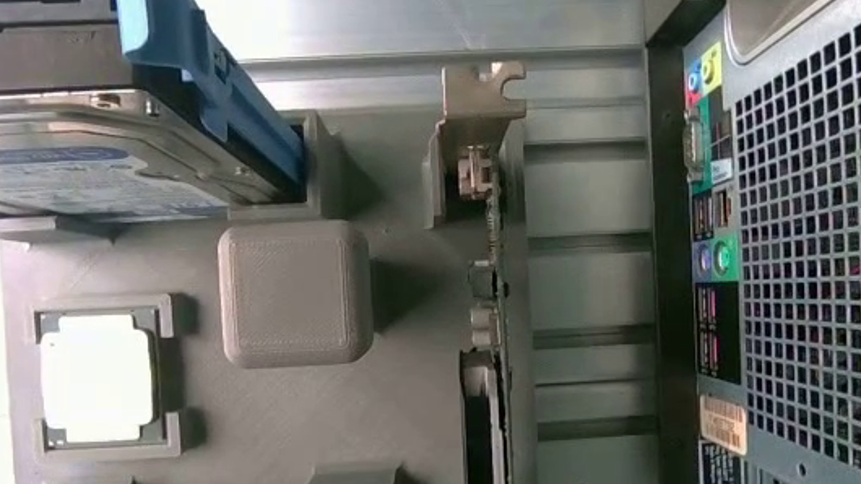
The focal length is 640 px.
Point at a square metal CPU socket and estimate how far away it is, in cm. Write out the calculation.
Pixel: (99, 345)
Edge pixels: (100, 297), (109, 461)
Span in pixels = √((109 − 100)² + (461 − 297)²) = 164 px
True span ≈ 6.5 cm
Depth = focal length × true span ÷ span in pixels = 640 × 6.5 ÷ 164 = 25.4 cm
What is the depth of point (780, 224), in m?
0.193
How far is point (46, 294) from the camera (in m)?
0.260
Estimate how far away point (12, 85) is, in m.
0.114
